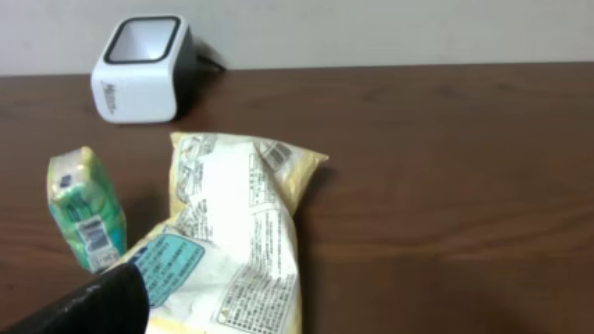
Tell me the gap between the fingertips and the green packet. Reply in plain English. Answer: It measures 0.262 metres.
